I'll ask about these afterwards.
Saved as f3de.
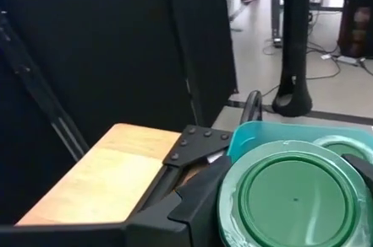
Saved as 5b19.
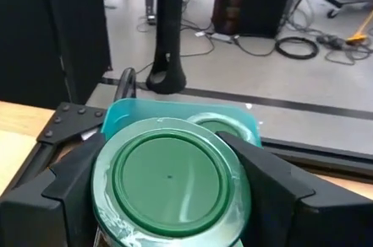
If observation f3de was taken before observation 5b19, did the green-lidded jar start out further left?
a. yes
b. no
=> b
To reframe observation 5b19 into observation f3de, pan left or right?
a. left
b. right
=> a
